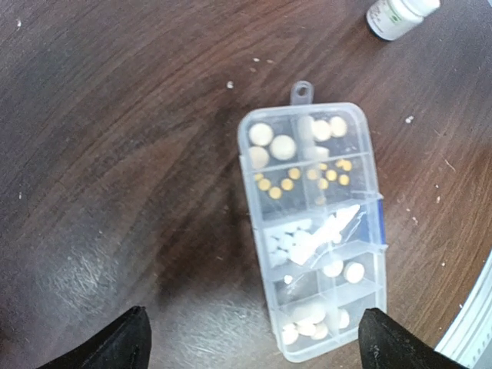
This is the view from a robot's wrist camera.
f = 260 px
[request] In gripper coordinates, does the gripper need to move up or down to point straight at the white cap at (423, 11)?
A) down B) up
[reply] B)
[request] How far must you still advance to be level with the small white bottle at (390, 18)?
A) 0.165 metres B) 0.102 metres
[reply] B)
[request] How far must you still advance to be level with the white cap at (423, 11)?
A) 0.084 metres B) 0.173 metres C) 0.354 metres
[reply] A)
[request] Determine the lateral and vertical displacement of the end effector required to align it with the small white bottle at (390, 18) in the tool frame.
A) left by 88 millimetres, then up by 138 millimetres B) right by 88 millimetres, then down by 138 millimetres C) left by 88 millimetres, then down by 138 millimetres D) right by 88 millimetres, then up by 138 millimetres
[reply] D)
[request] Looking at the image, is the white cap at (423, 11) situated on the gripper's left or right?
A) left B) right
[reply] B)
